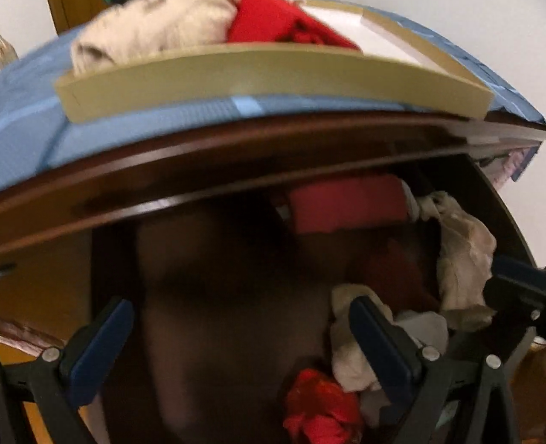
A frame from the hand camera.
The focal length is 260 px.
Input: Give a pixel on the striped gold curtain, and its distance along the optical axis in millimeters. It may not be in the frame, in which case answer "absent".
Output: absent
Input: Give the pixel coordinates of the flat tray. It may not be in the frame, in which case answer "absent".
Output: [272, 77]
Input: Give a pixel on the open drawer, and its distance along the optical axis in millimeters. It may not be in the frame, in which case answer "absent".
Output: [230, 281], 224 mm
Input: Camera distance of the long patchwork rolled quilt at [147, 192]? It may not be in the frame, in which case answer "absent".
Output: absent
